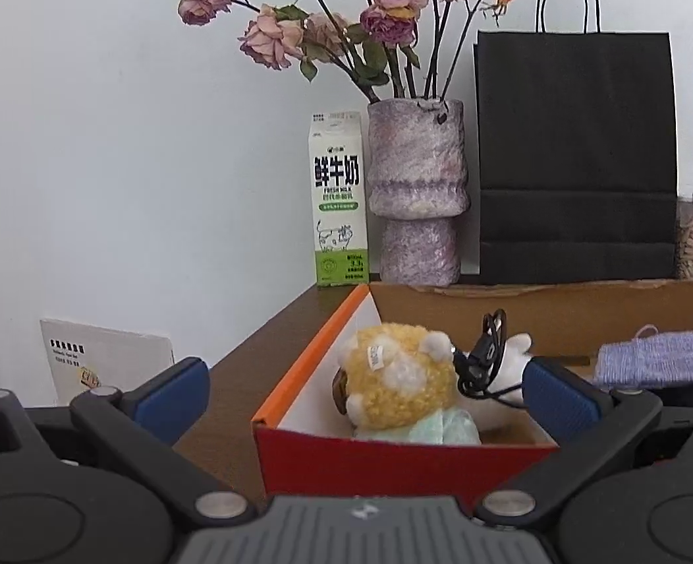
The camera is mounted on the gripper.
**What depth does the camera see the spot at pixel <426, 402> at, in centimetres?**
22.6 centimetres

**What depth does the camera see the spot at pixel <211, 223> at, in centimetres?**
83.1 centimetres

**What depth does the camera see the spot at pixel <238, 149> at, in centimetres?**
78.0 centimetres

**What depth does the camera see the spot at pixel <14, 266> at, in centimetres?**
104.2 centimetres

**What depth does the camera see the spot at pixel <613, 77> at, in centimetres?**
49.8 centimetres

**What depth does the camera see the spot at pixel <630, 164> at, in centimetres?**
51.4 centimetres

